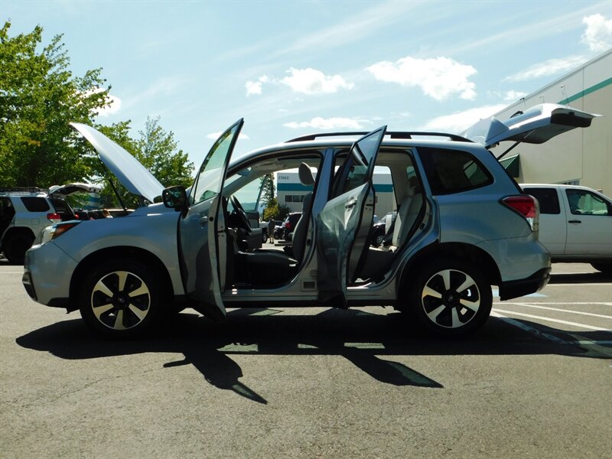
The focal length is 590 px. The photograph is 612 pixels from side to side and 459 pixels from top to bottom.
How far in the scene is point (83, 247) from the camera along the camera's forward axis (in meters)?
5.29

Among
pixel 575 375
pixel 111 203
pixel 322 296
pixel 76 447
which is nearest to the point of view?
pixel 76 447

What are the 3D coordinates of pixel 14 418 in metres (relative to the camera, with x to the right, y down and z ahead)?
(-1.66, 1.08, 3.35)

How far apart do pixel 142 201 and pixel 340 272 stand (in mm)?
2062

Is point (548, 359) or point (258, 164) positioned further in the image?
point (258, 164)

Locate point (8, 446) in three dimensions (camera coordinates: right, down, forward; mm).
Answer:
(-1493, 1090, 2953)

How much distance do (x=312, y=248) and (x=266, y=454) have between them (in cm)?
268

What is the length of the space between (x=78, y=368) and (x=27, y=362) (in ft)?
1.58

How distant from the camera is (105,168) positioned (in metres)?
5.65

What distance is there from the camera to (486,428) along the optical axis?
322 centimetres

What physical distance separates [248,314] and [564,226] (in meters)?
6.95

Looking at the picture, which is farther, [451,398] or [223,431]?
[451,398]

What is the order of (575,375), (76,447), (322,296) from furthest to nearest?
(322,296) > (575,375) > (76,447)

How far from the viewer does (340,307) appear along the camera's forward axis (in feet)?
17.2

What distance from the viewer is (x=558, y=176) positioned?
3009 cm

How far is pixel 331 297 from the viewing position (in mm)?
5176

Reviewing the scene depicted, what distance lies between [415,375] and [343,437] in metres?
1.34

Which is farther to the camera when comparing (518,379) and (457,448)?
(518,379)

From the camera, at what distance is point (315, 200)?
548 cm

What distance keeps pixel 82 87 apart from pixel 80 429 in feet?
103

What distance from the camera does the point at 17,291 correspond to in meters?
8.89

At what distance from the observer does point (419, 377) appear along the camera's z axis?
4.23 metres

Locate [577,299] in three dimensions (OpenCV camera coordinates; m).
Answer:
(3.87, 1.00, 8.40)
